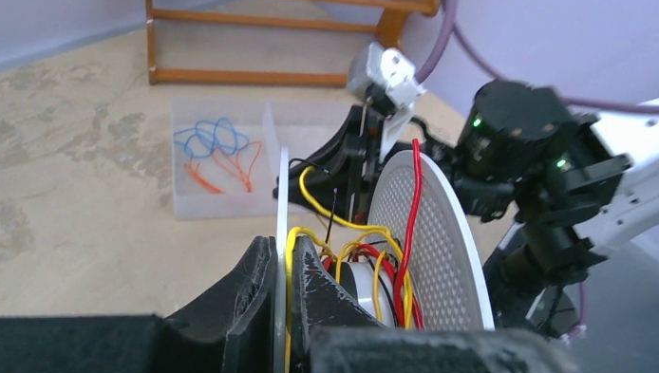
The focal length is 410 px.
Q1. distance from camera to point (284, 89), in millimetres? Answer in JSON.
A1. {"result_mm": 724}

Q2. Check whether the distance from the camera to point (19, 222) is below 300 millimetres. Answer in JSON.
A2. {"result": false}

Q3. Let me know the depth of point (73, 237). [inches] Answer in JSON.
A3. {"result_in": 18.6}

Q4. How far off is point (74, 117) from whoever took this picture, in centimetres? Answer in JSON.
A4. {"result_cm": 56.7}

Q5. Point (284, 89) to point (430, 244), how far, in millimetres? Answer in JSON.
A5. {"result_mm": 607}

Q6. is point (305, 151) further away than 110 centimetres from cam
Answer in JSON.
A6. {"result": false}

